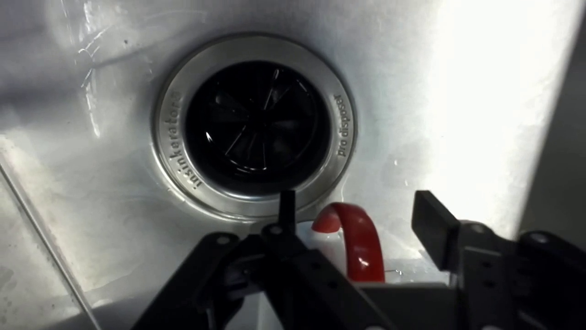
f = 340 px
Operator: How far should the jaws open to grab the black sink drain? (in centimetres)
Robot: 8.5 cm
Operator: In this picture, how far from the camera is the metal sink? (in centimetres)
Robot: 19.7 cm
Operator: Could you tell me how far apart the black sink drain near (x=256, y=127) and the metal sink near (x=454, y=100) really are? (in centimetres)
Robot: 12.1 cm
